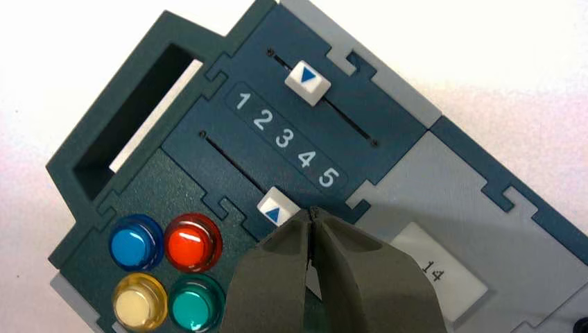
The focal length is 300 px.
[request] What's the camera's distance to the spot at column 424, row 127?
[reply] 14.4 centimetres.
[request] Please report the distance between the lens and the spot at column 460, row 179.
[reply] 14.2 centimetres.
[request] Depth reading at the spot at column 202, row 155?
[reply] 15.9 centimetres.
